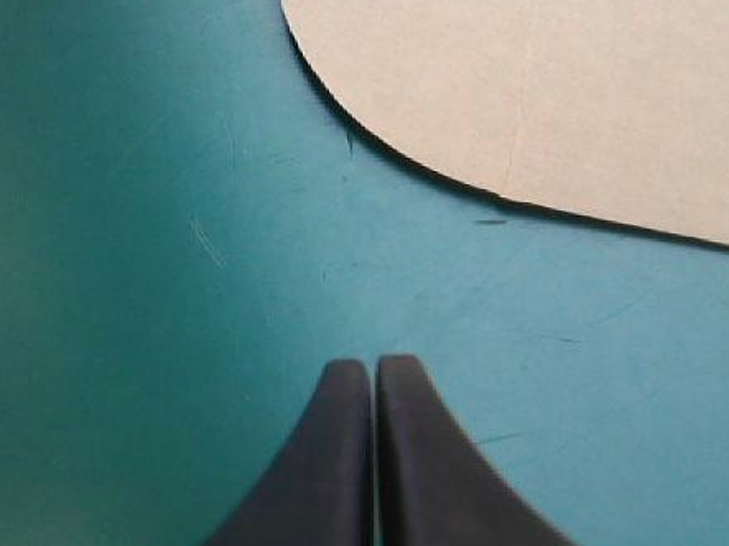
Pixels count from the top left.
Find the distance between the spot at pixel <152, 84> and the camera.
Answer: 264 millimetres
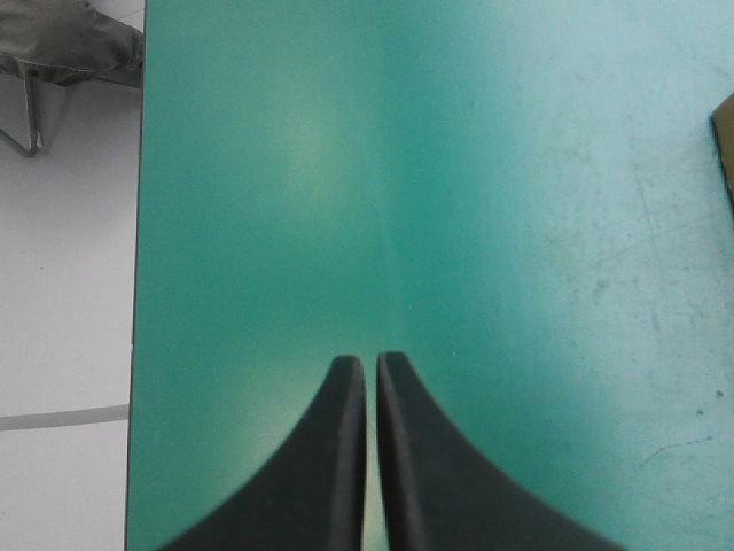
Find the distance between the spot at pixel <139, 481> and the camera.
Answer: 391 millimetres
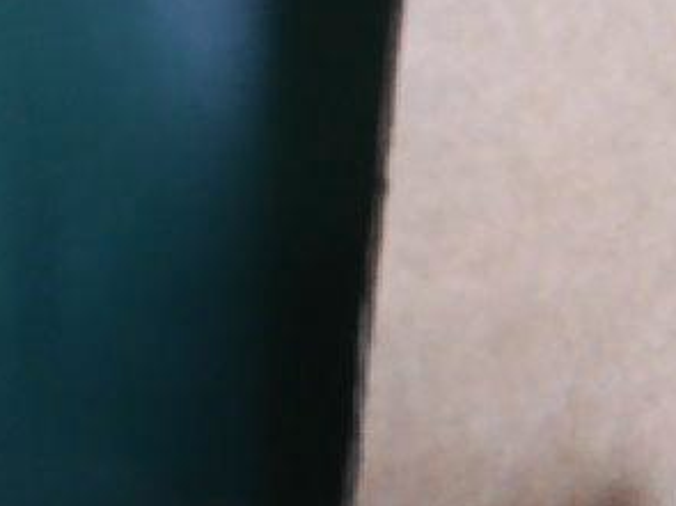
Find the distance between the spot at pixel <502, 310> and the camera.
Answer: 118 millimetres
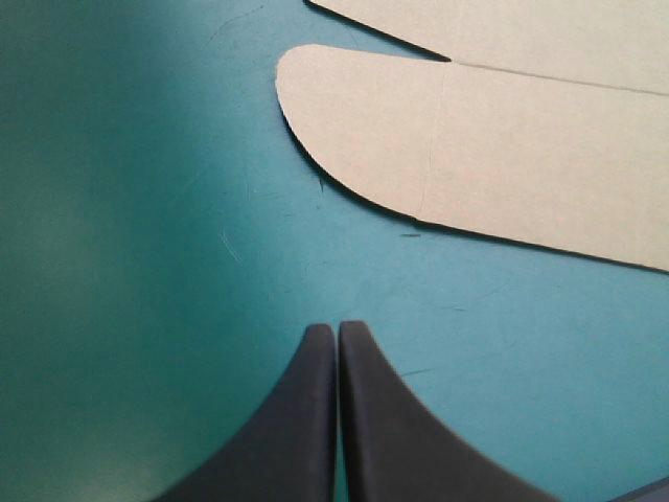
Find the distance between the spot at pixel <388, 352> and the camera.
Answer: 228 millimetres
